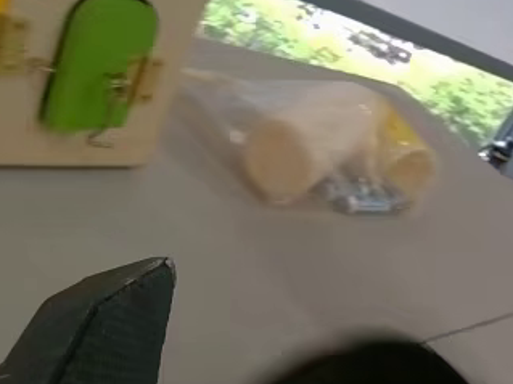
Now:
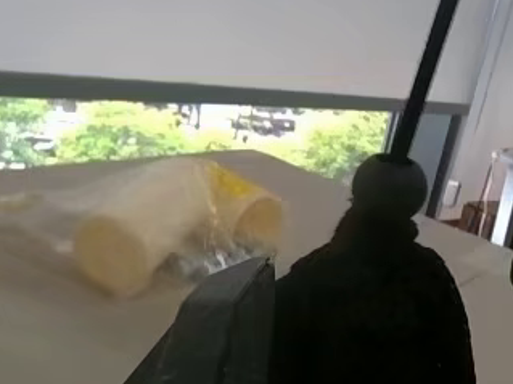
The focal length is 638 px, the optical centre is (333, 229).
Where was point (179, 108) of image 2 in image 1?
[339, 21]
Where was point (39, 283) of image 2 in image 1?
[201, 161]
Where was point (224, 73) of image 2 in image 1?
[393, 0]
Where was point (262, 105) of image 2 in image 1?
[416, 43]
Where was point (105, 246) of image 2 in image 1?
[275, 151]
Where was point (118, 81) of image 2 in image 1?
out of view
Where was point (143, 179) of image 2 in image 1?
[324, 97]
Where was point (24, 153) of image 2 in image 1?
hidden
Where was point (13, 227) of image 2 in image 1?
[192, 101]
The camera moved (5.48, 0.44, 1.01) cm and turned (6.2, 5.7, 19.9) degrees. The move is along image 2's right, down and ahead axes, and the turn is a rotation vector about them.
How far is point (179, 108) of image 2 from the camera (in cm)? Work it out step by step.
In image 1: (339, 21)
Lens distortion: small
Without the rotation = (339, 21) rotated by (-6.2, -5.7, -19.9) degrees = (219, 113)
Parallax in x = 219 - 179 = 40 px
Pixels from centre = 219 - 333 = -114 px
Depth = (focal length * move right - pixels from centre * move ahead) / parallax = (638 * 5.48 - (-114) * 1.01) / 40 = (3496.24 - (-115.14)) / 40 = 3611.38 / 40 = 90.3 cm
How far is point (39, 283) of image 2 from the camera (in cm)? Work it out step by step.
In image 1: (201, 161)
Lens distortion: small
Without the rotation = (201, 161) rotated by (-6.2, -5.7, -19.9) degrees = (131, 289)
Parallax in x = 131 - 39 = 92 px
Pixels from centre = 131 - 333 = -202 px
Depth = (focal length * move right - pixels from centre * move ahead) / parallax = (638 * 5.48 - (-202) * 1.01) / 92 = (3496.24 - (-204.02)) / 92 = 3700.26 / 92 = 40.2 cm
